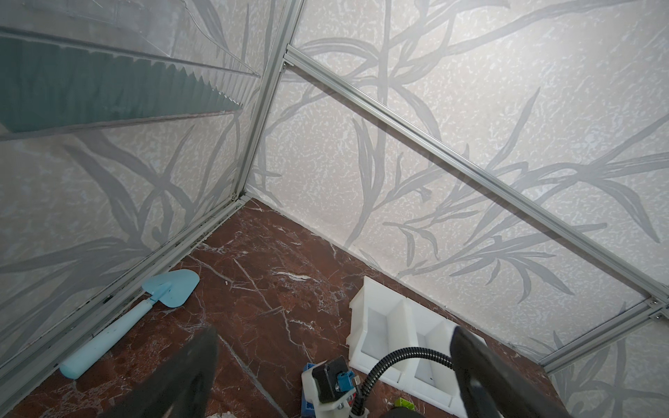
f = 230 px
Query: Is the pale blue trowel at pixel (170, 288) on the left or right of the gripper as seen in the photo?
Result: Left
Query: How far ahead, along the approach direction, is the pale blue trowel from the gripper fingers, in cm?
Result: 23.8 cm
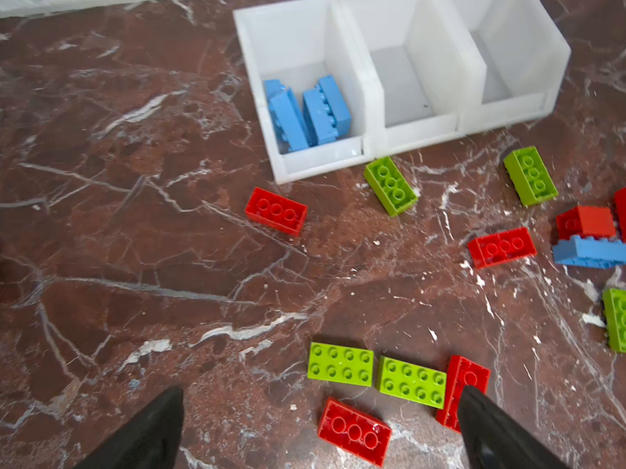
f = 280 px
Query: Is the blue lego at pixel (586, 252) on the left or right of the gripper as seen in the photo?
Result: Right
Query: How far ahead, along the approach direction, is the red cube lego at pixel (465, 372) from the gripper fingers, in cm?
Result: 13.1 cm
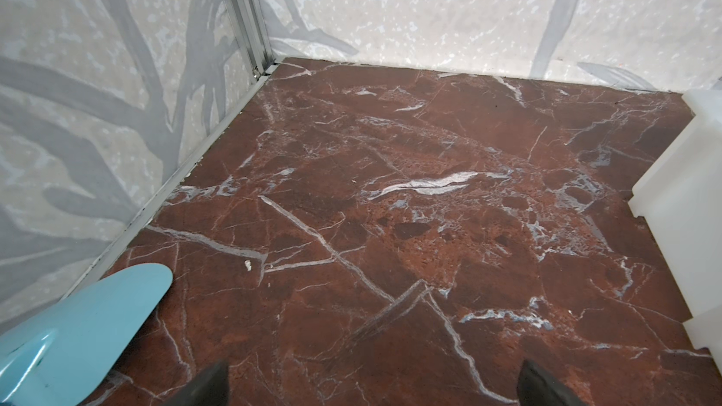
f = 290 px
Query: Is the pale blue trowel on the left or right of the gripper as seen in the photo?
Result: Left
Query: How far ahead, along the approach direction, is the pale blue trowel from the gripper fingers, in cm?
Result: 4.4 cm
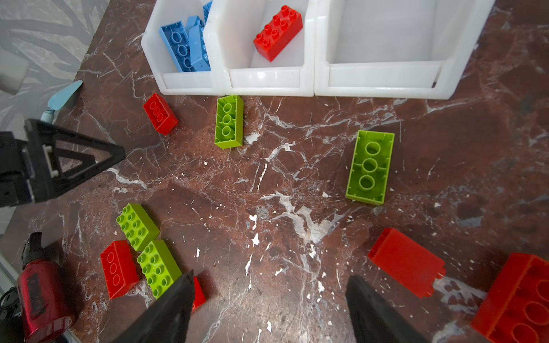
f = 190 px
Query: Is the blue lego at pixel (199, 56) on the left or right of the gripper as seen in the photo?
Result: Left
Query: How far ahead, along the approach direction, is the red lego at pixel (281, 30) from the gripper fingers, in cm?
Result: 25.1 cm
